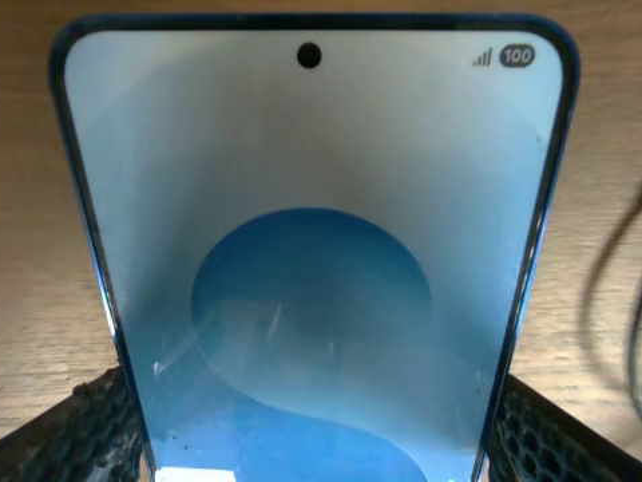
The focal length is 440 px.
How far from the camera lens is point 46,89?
16.6 centimetres

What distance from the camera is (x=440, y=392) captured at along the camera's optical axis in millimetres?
85

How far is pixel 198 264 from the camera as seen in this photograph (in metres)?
0.075

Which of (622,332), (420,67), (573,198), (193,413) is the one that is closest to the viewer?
(420,67)

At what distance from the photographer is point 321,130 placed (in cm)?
6.5

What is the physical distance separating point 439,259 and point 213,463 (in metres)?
0.065

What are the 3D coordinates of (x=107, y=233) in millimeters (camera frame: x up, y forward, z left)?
(1, 73, 36)

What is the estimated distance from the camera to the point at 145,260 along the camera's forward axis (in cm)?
7.5

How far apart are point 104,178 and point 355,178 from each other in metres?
0.040

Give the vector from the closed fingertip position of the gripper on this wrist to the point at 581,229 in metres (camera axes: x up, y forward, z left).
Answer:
(0.039, 0.093, -0.115)

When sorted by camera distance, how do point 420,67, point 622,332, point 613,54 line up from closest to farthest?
point 420,67 < point 613,54 < point 622,332

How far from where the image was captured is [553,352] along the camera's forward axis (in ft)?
0.699

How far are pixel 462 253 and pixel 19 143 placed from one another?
18.3 centimetres

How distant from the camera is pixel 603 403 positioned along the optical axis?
0.739 ft

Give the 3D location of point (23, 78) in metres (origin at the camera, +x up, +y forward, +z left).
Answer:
(0.062, 0.165, 0.114)

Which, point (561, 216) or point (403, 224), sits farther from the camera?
point (561, 216)

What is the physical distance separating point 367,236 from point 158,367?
0.048 metres

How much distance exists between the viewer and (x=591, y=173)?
0.179m

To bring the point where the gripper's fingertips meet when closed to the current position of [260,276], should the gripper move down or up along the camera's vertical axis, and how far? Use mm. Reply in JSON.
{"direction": "up", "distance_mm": 28}

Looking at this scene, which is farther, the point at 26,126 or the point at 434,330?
the point at 26,126

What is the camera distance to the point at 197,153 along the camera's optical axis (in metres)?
0.067

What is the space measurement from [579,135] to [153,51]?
0.561ft

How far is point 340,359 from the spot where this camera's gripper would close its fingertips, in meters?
0.018

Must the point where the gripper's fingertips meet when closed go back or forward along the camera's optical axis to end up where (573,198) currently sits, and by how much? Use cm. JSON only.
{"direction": "forward", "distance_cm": 8.8}

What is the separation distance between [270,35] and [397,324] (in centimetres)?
5.2

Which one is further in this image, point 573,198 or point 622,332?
point 622,332

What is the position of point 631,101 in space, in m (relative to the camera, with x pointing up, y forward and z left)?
(0.055, 0.168, -0.122)
